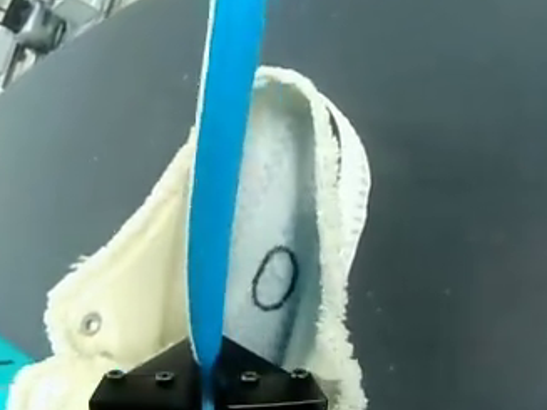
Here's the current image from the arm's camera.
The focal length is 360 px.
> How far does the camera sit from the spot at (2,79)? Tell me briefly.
In this image, the depth of the spot at (2,79) is roughly 2164 mm.
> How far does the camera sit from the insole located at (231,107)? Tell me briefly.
In this image, the depth of the insole located at (231,107) is roughly 66 mm.
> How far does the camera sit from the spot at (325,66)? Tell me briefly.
In this image, the depth of the spot at (325,66) is roughly 184 mm.
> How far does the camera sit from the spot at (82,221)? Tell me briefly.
In this image, the depth of the spot at (82,221) is roughly 262 mm.
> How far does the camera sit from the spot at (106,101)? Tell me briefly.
In this image, the depth of the spot at (106,101) is roughly 272 mm.
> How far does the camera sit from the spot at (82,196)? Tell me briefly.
In this image, the depth of the spot at (82,196) is roughly 267 mm.
